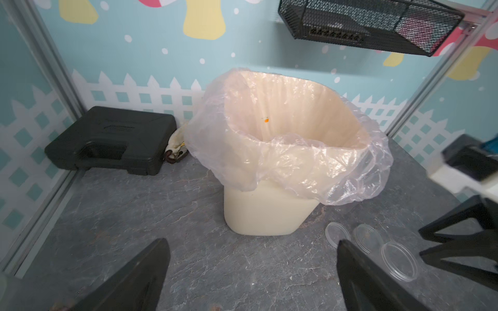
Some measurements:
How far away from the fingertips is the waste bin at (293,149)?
0.112 metres away.
